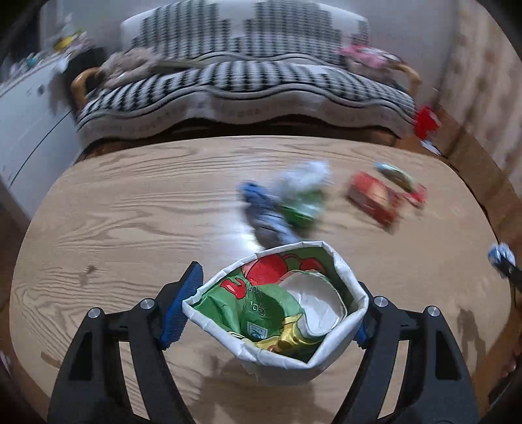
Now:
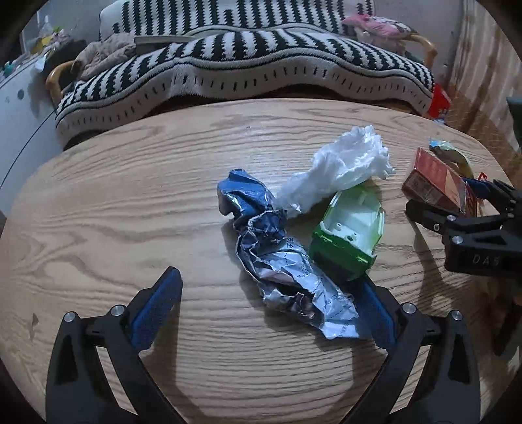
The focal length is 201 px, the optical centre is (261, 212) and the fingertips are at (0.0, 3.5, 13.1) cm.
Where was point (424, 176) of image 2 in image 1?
[357, 187]
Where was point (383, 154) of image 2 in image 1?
[328, 176]
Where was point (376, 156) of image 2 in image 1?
[321, 177]
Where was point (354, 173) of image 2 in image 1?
[308, 185]
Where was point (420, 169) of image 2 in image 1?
[355, 183]
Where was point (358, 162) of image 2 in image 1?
[310, 180]
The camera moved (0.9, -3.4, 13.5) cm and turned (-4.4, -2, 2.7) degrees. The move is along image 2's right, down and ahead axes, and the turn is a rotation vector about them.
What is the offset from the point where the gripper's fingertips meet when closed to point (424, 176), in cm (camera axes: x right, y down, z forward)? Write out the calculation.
In image 1: (357, 187)
Lens distortion: too large to triangulate
Depth ≈ 12.9 cm
Right of the camera ≈ 14.1 cm
Down from the camera ≈ -3.0 cm
Offset = (right, down, depth) - fingertips = (14.1, -3.0, 12.9) - (0.0, 3.5, 13.1) = (14.1, -6.5, -0.2) cm
Would the fingertips close on that exact spot? no
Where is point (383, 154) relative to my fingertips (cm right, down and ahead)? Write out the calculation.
In image 1: (328, 176)
Lens distortion: too large to triangulate
Depth ≈ 11.6 cm
Right of the camera ≈ 8.4 cm
Down from the camera ≈ -4.0 cm
Offset = (right, down, depth) - fingertips = (8.4, -4.0, 11.6) - (0.0, 3.5, 13.1) = (8.4, -7.5, -1.5) cm
Would the fingertips close on that exact spot? no
